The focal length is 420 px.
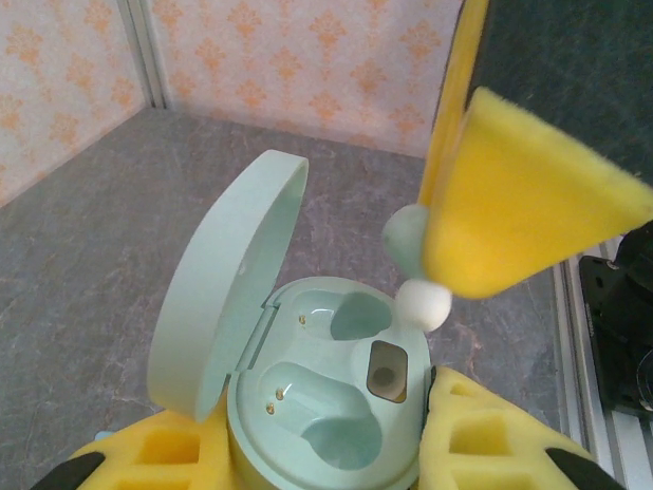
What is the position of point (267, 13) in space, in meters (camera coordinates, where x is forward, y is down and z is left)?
(0.652, -0.366, 0.092)

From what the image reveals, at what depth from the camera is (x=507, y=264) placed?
7.6cm

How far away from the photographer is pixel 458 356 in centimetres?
41.1

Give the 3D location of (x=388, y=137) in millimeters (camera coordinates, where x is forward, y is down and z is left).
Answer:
(727, -187, -108)

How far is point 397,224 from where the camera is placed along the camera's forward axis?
8.9 centimetres

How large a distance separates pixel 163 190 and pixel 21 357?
0.914 feet

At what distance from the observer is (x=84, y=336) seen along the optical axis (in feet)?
1.346

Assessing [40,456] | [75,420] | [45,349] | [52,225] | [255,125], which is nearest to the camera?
[40,456]

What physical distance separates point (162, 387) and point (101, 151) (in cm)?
70.5

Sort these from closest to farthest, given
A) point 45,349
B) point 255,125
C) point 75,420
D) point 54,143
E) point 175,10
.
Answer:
point 75,420 < point 45,349 < point 54,143 < point 175,10 < point 255,125

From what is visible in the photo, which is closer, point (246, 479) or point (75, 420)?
point (246, 479)

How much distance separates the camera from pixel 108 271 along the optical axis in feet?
1.552

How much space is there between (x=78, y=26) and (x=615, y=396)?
832 millimetres

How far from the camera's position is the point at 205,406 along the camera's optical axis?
6.8 centimetres

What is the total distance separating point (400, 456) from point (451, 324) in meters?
0.387

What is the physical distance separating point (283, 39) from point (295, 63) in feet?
0.135

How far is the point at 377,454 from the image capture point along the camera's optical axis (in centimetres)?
7.2

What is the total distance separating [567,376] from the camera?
1.311 ft

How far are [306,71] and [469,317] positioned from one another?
48.2 cm

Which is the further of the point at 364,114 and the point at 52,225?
the point at 364,114

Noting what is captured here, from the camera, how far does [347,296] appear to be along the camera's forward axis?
0.106m

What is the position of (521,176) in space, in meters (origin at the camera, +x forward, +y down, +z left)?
(0.066, -0.011, -0.031)

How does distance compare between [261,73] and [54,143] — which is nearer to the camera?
[54,143]
